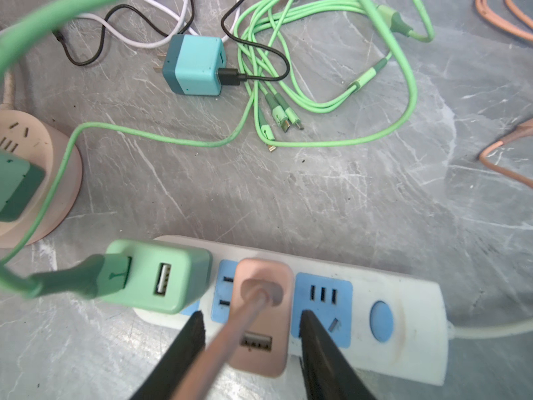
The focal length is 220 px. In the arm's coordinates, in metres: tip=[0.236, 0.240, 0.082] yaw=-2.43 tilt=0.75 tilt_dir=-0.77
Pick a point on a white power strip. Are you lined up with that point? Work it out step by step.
White power strip: pixel (410, 356)
Where the gripper would land if lowered vertically: (250, 321)
Error right in the picture ≈ 0.086 m
Error up in the picture ≈ -0.025 m
Picture right, in the arm's axes = (cos(yaw), sin(yaw)) = (cos(-2.43), sin(-2.43)) = (-0.757, -0.653)
Picture up, in the arm's axes = (-sin(yaw), cos(yaw)) = (0.653, -0.757)
Move = error right × picture right + error up × picture up = 0.086 × (-0.757, -0.653) + (-0.025) × (0.653, -0.757) = (-0.081, -0.037) m
Target = tip + move = (0.236, 0.240) + (-0.081, -0.037) = (0.155, 0.203) m
Length of the move = √((-0.081)² + (-0.037)²) = 0.089 m
Lined up (within 0.02 m)? 0.089 ≥ 0.02, so no
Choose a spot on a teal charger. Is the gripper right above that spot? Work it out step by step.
Teal charger: pixel (194, 60)
Where the gripper would land if lowered vertically: (250, 321)
Error right in the picture ≈ -0.049 m
Error up in the picture ≈ 0.170 m
Picture right, in the arm's axes = (cos(yaw), sin(yaw)) = (cos(-2.43), sin(-2.43)) = (-0.757, -0.653)
Picture up, in the arm's axes = (-sin(yaw), cos(yaw)) = (0.653, -0.757)
Move = error right × picture right + error up × picture up = -0.049 × (-0.757, -0.653) + 0.170 × (0.653, -0.757) = (0.148, -0.097) m
Target = tip + move = (0.236, 0.240) + (0.148, -0.097) = (0.384, 0.143) m
Length of the move = √(0.148² + (-0.097)²) = 0.177 m
Lined up (within 0.02 m)? 0.177 ≥ 0.02, so no
